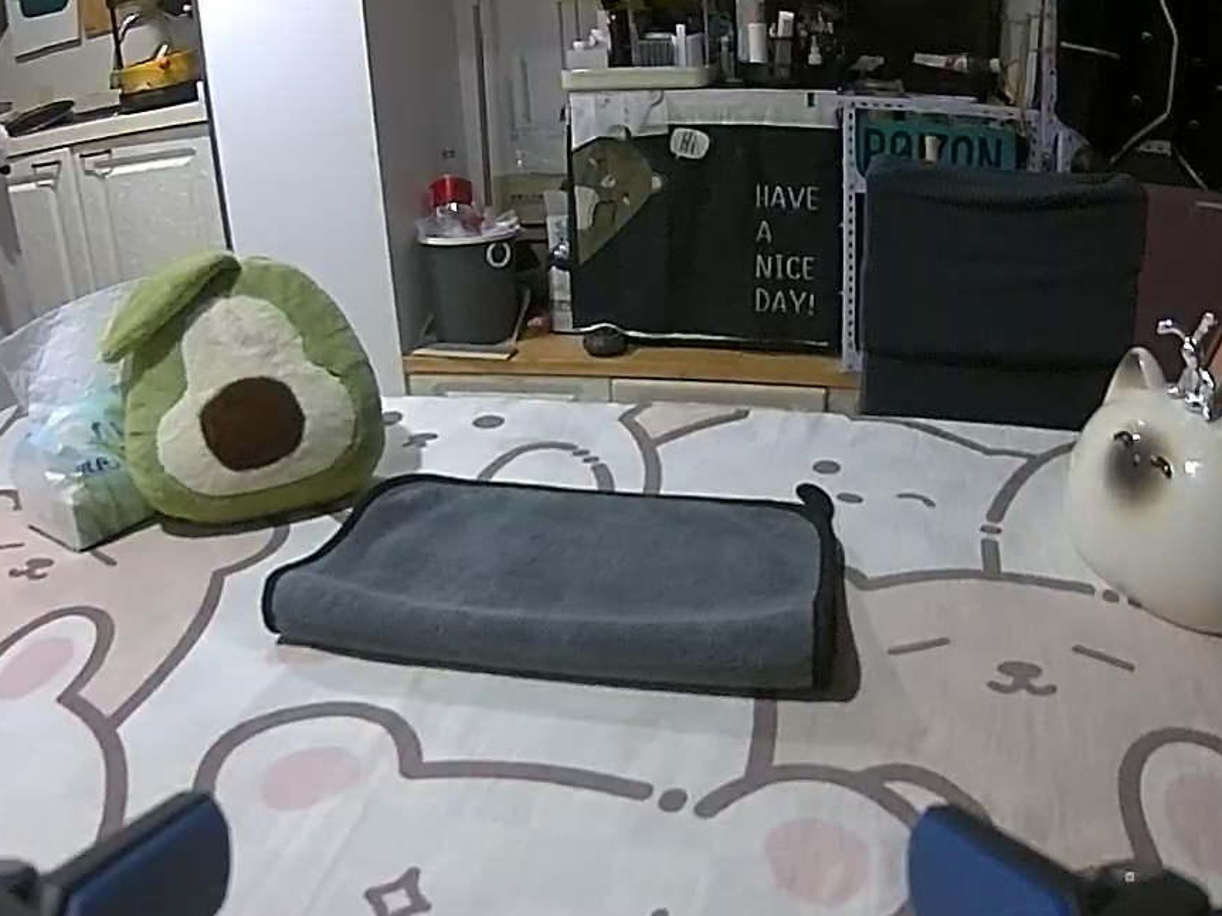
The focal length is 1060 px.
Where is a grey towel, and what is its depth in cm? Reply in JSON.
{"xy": [443, 572], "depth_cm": 59.9}
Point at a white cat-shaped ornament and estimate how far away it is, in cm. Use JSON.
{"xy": [1191, 508], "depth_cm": 49.4}
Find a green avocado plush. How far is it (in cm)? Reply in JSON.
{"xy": [254, 413], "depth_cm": 66.4}
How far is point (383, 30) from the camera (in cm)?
216.4
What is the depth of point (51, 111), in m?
2.633
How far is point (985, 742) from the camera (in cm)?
45.8
